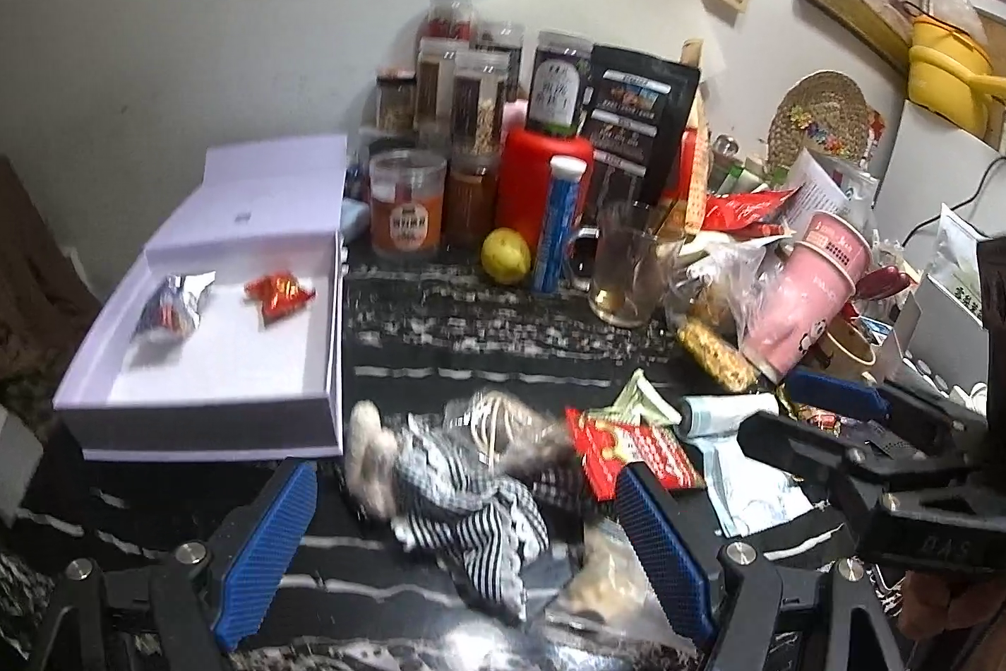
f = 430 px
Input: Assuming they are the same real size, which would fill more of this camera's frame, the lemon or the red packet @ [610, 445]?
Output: the red packet
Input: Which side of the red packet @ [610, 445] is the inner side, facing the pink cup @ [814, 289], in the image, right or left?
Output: right
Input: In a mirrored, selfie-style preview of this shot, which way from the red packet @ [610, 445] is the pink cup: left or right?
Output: left
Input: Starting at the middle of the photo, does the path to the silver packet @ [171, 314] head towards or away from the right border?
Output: away from
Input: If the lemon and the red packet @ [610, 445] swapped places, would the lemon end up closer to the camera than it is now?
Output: yes
